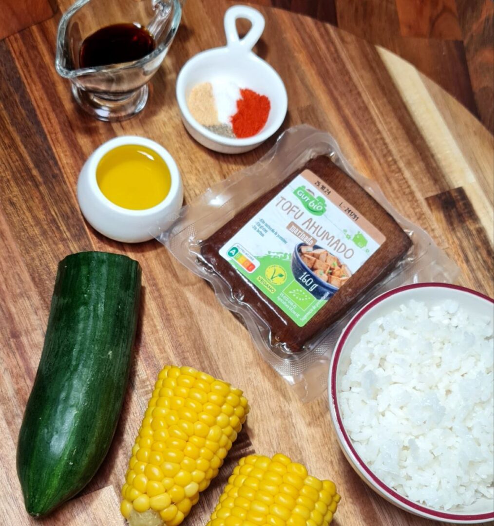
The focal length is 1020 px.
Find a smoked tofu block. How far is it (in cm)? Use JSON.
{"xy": [346, 293], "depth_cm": 57.8}
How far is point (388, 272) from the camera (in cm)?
59.6
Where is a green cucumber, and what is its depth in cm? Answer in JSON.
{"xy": [78, 378], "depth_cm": 51.6}
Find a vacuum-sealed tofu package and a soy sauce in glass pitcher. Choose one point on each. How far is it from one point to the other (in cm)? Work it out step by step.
Vacuum-sealed tofu package: pixel (302, 251), depth ≈ 58.1 cm
Soy sauce in glass pitcher: pixel (116, 45), depth ≈ 58.9 cm
Offset across the image ≈ 16.0 cm
Depth offset = 58.9 - 58.1 = 0.8 cm
Total distance = √(offset across the image² + depth offset²) = √(16.0² + 0.8²) = 16.0 cm
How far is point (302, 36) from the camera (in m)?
0.622
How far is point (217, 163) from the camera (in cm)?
60.3
